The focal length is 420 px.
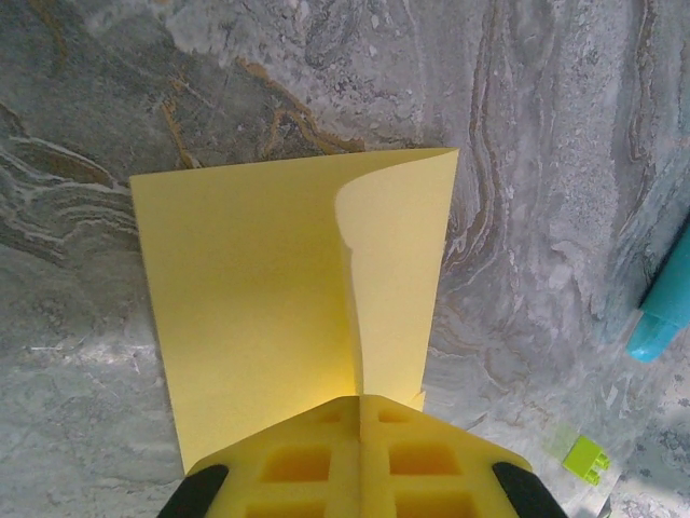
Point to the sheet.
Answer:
[271,292]

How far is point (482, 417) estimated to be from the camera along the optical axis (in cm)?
23.4

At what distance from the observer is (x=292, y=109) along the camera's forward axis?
0.10m

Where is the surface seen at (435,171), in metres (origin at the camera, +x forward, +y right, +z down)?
(0.138, 0.028, -0.029)

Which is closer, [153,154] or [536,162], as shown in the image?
[153,154]

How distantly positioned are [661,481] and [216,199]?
0.76m

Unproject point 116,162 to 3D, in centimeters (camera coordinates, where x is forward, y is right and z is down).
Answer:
(8.5, -4.7, -2.0)

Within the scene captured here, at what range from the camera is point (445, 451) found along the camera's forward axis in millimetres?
69

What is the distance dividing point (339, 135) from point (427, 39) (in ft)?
0.13

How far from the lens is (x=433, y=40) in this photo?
0.12m

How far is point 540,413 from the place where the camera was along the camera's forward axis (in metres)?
0.29

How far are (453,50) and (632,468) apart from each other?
28.45 inches

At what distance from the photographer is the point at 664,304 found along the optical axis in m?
0.32

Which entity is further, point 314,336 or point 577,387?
point 577,387

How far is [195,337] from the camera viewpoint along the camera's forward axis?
108 millimetres

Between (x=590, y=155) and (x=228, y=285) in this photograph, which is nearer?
(x=228, y=285)

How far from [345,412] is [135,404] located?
6.0 cm

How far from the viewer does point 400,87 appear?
120 millimetres
